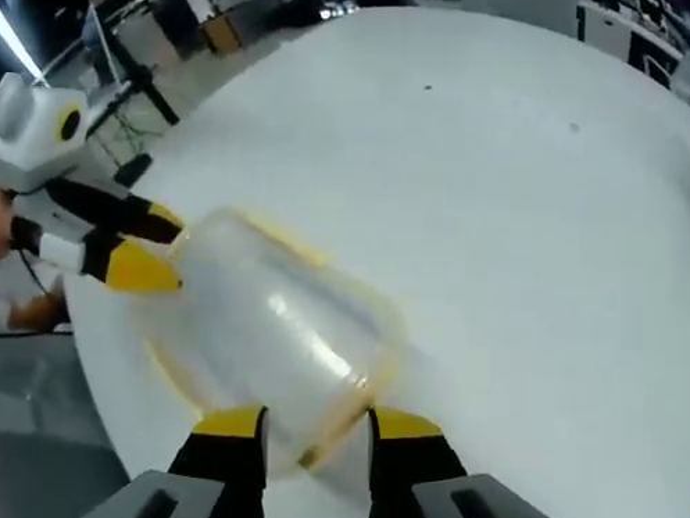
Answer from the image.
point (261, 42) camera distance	330.2 cm
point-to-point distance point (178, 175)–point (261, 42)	429.1 cm
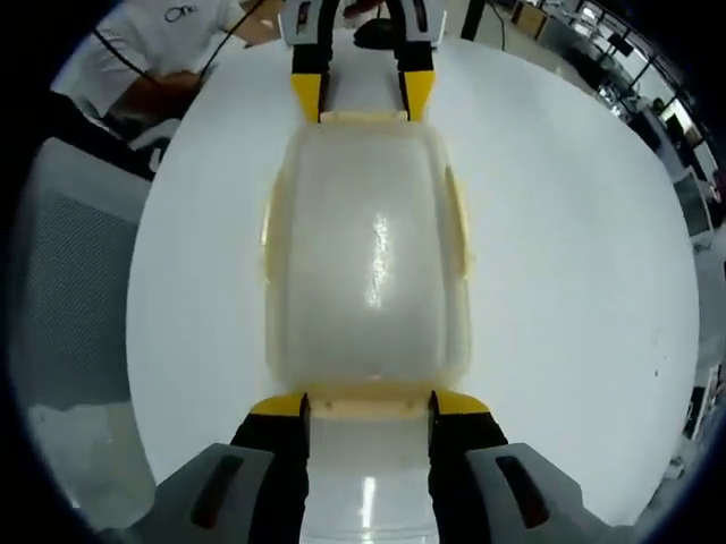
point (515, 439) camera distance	11.2 cm
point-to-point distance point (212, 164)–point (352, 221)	13.4 cm
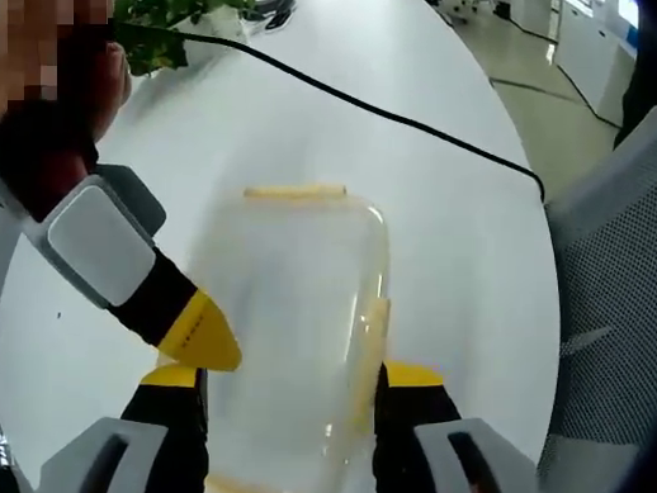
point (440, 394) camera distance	7.0 cm
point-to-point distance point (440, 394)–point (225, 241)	21.7 cm
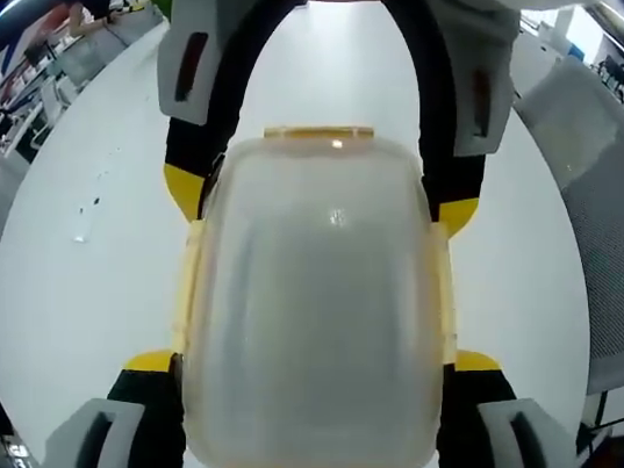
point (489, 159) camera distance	20.5 cm
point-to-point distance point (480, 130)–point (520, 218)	17.3 cm
